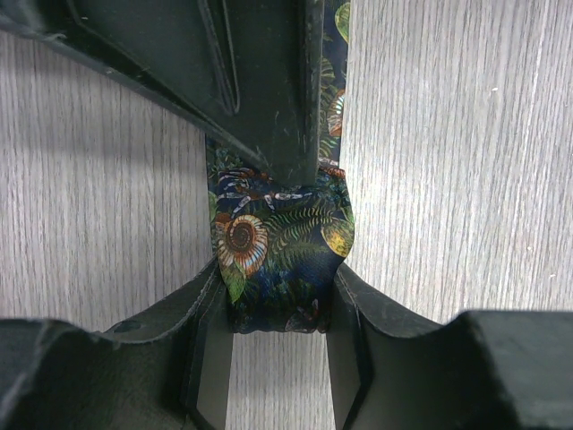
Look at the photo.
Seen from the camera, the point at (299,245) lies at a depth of eleven centimetres.
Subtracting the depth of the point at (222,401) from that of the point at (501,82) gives five centimetres.
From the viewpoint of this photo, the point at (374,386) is six centimetres away.
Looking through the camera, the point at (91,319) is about fifteen centimetres away.
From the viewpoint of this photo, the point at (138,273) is fifteen centimetres away.
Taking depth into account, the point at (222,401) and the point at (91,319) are eight centimetres apart.
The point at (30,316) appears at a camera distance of fifteen centimetres.
